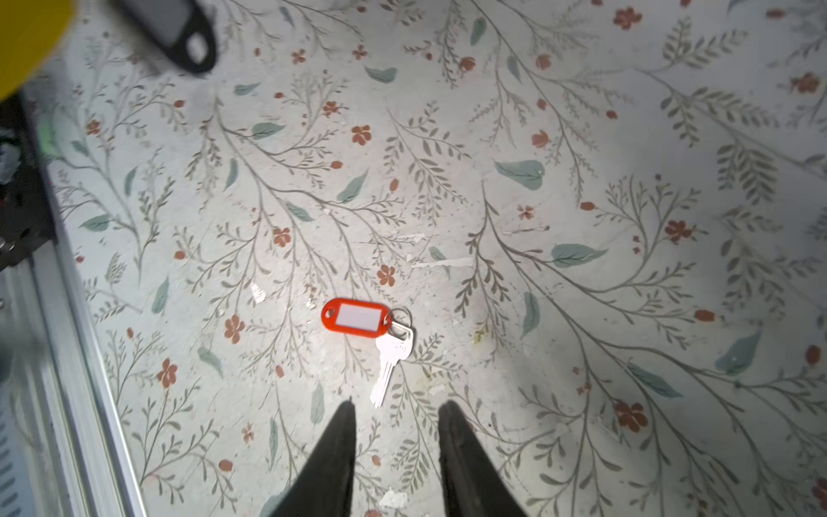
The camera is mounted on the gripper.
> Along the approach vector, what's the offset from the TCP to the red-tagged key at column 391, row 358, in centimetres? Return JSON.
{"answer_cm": 8.3}
